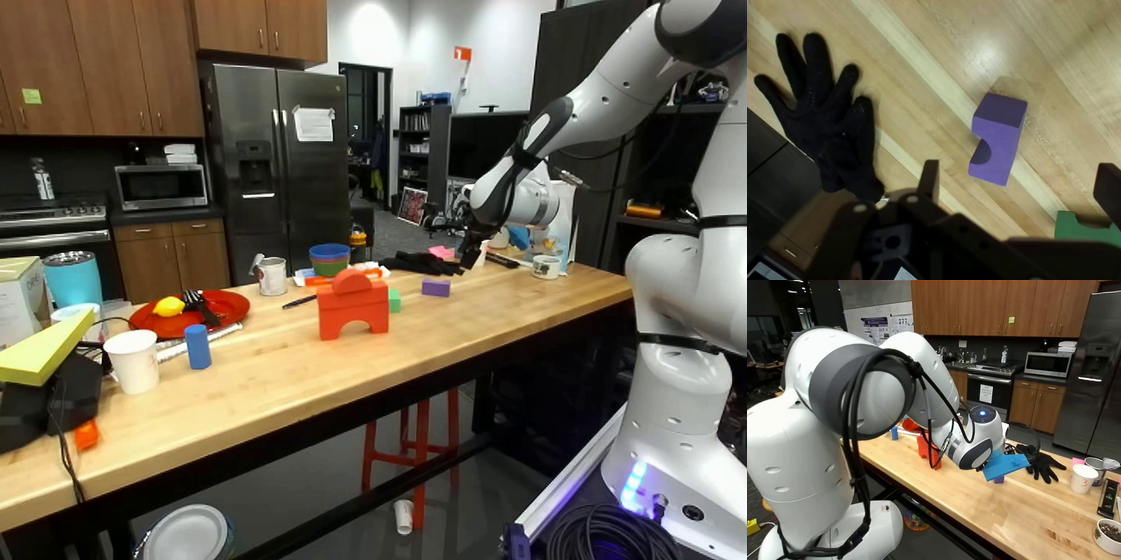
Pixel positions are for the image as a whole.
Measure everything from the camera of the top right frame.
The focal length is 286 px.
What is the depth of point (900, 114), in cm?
31.9
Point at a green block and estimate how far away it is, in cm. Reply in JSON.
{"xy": [1086, 229], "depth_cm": 29.8}
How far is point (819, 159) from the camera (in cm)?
35.8
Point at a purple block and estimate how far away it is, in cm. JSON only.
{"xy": [998, 144], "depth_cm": 23.6}
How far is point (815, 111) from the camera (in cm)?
33.2
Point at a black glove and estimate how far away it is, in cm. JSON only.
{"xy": [829, 116], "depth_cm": 32.7}
